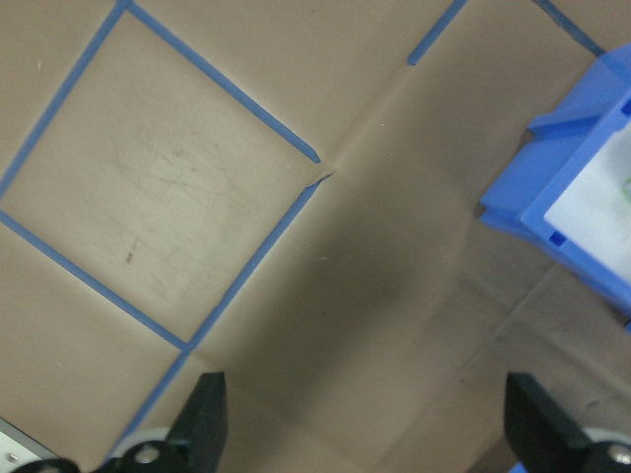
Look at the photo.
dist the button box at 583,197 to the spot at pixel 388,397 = 278 millimeters.
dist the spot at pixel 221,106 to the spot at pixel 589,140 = 316 millimeters.
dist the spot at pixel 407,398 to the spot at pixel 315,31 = 381 millimeters.
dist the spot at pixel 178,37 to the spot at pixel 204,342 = 302 millimeters.
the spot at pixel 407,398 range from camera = 481 millimeters.
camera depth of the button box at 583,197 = 438 millimeters.
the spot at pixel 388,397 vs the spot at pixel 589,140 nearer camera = The spot at pixel 589,140.
